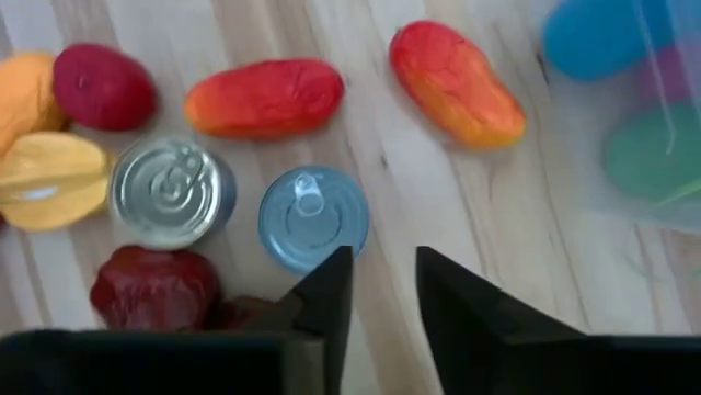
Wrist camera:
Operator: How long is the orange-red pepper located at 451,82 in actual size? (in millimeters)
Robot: About 117 mm.
